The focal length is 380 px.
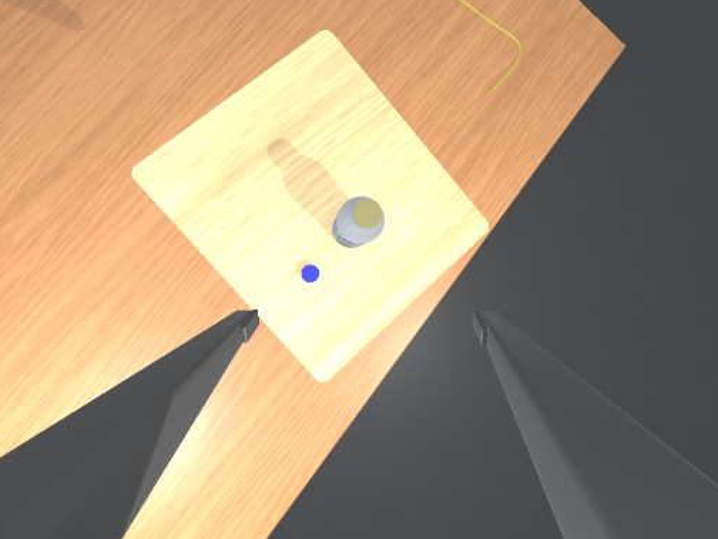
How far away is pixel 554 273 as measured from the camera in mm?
1297

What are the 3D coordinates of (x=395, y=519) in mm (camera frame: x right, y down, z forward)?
(119, 773, 1235)

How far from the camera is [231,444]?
1.793 feet

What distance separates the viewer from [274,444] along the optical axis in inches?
21.78

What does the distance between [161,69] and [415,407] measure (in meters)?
1.103

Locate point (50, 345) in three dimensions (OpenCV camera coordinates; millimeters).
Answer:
(-388, 95, 519)

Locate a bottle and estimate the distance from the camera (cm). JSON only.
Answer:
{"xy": [362, 217], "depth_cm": 39.2}

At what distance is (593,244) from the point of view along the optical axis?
4.315ft

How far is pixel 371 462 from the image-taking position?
1224 millimetres

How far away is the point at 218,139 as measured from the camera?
540 millimetres

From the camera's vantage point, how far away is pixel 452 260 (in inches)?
22.93

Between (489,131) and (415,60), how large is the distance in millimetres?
161

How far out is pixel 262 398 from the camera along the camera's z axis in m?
0.551

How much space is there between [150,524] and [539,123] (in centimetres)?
80.4

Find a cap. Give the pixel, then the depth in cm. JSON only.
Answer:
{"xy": [309, 273], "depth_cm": 54.2}

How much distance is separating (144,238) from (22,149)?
0.609 feet
